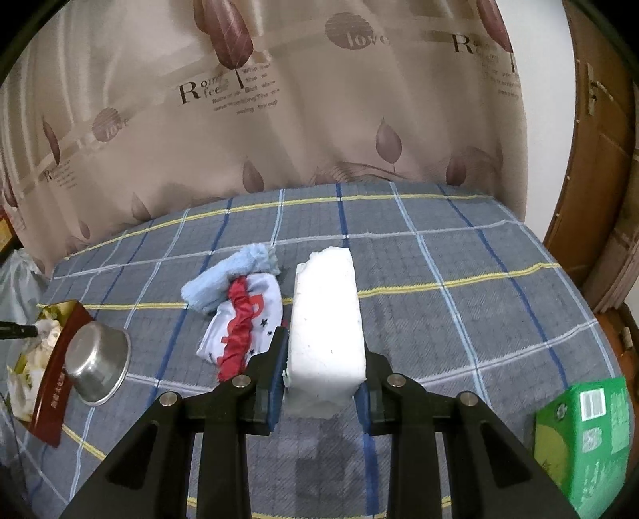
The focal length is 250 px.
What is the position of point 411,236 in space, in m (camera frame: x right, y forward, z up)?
(0.132, 0.327, 0.048)

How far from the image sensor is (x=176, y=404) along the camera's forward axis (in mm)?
60

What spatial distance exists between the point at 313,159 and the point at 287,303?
0.287 metres

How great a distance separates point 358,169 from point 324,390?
0.433 m

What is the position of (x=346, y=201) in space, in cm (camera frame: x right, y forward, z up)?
(4.9, 41.1, 12.0)

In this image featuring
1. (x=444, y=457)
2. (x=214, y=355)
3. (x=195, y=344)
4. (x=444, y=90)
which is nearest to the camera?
(x=444, y=457)

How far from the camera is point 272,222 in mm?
394

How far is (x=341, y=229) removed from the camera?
35.5 centimetres

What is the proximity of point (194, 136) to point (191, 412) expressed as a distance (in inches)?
18.32

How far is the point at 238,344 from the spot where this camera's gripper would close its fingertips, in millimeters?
104

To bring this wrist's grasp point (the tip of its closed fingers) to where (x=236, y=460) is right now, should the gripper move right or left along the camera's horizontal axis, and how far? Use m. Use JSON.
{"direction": "left", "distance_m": 0.021}

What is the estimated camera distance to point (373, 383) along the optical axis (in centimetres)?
7.8

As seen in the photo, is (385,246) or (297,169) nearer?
(385,246)

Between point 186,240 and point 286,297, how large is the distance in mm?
249

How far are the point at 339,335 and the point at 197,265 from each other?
0.310 metres

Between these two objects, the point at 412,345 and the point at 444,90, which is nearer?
the point at 412,345

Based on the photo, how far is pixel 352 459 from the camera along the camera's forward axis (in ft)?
0.450

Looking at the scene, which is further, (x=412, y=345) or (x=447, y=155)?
(x=447, y=155)

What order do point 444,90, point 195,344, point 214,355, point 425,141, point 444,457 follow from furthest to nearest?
point 425,141 → point 444,90 → point 195,344 → point 214,355 → point 444,457

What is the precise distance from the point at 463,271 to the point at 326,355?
0.826ft

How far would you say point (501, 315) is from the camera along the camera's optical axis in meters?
0.207

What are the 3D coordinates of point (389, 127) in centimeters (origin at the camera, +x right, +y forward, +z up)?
(12.9, 37.9, 26.0)

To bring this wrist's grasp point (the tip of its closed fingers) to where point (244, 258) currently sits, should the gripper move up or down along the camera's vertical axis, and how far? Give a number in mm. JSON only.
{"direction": "up", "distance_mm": 50}

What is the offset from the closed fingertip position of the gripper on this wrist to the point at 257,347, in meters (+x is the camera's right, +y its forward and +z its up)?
(-0.052, 0.069, -0.029)

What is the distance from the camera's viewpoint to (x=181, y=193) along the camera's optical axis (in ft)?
1.439

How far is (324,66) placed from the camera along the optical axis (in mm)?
298

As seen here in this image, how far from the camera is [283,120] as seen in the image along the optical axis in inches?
13.87
